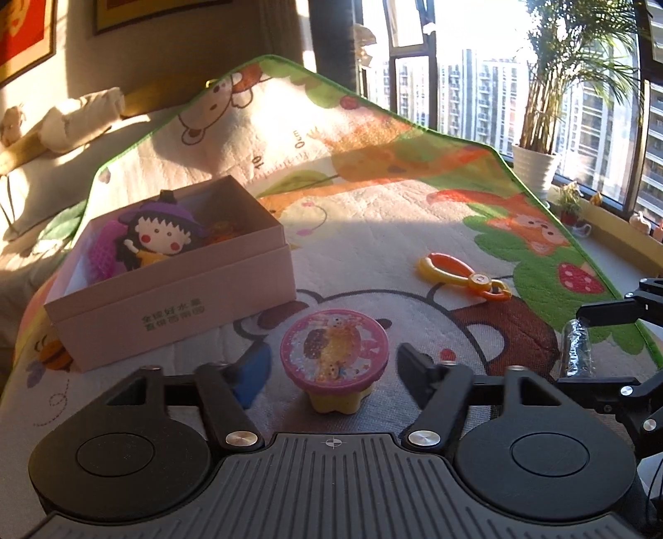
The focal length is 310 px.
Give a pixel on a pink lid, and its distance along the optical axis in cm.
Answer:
(333, 358), 14.6 cm

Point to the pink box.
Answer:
[174,285]

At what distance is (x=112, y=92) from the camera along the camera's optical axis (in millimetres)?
823

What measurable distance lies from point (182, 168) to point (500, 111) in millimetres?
2512

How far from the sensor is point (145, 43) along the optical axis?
91.2cm

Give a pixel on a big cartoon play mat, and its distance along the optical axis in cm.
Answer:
(373, 231), 35.3 cm

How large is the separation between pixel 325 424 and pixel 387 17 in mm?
3729

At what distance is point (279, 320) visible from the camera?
0.233 meters

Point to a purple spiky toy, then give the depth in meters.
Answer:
[101, 253], 0.259 meters

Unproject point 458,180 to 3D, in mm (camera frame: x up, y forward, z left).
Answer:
(168, 515, -230)

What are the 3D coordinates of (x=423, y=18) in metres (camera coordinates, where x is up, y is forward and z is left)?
(2.356, 2.044, -0.843)

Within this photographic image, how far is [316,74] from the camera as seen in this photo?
2.052 feet

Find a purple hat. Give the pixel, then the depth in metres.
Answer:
[164,211], 0.254 metres

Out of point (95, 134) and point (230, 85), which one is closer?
point (230, 85)

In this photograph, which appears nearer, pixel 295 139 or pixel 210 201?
pixel 210 201

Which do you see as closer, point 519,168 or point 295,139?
point 295,139

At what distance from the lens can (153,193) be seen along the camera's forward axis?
2.136 ft

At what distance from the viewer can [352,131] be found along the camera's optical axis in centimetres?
64.2

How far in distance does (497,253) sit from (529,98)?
1.793 m

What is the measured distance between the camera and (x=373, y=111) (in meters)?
0.644

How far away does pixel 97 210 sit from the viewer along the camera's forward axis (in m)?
0.630

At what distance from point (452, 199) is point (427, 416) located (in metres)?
0.426
